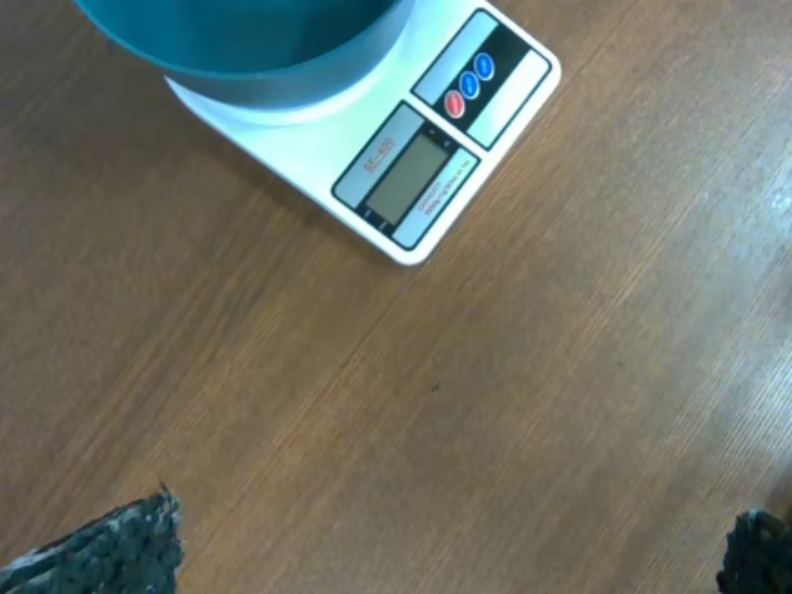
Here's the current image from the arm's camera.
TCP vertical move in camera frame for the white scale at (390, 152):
Up.
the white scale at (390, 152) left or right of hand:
Left.
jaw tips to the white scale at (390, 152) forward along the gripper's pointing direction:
265 millimetres.
